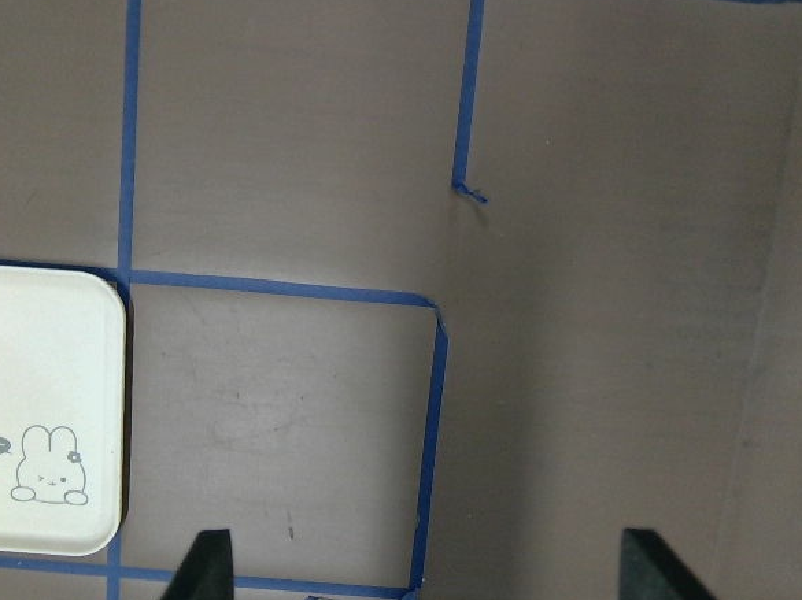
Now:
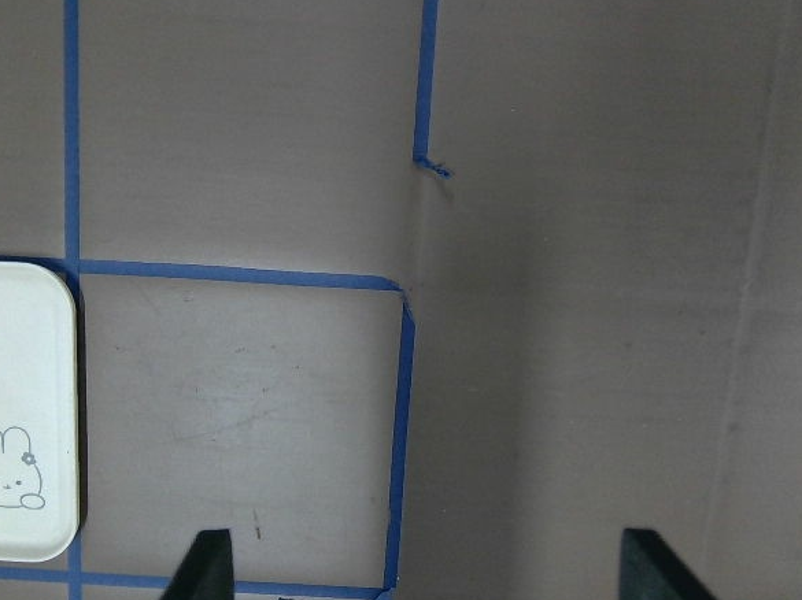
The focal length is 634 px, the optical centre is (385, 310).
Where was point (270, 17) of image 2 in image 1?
[321, 46]
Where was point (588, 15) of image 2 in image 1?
[621, 53]
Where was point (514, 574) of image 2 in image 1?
[533, 579]
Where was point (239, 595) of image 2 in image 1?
[270, 592]
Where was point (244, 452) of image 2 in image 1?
[281, 456]
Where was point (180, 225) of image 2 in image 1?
[228, 239]
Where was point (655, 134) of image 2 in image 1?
[681, 167]
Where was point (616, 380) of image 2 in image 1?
[636, 397]
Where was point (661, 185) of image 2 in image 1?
[684, 215]
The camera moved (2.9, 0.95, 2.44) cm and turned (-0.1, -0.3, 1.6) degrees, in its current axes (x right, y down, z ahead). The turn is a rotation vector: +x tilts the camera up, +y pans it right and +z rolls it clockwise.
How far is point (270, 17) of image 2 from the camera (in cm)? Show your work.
Match in image 1: (321, 46)
Lens distortion: small
With the camera's turn undone = (321, 46) rotated by (0.1, 0.3, -1.6) degrees = (317, 47)
Parallax in x = 317 − 270 = 47 px
Pixels from centre = 317 − 385 = -68 px
Depth = (focal length × move right − pixels from centre × move ahead) ÷ parallax = (634 × 2.9 − (-68) × 2.44) ÷ 47 = (1838.6 − (-165.92)) ÷ 47 = 2004.52 ÷ 47 = 42.6 cm
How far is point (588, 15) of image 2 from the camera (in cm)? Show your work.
Match in image 1: (621, 53)
Lens distortion: small
With the camera's turn undone = (621, 53) rotated by (0.1, 0.3, -1.6) degrees = (618, 45)
Parallax in x = 618 − 588 = 30 px
Pixels from centre = 618 − 385 = 233 px
Depth = (focal length × move right − pixels from centre × move ahead) ÷ parallax = (634 × 2.9 − 233 × 2.44) ÷ 30 = (1838.6 − 568.52) ÷ 30 = 1270.08 ÷ 30 = 42.3 cm
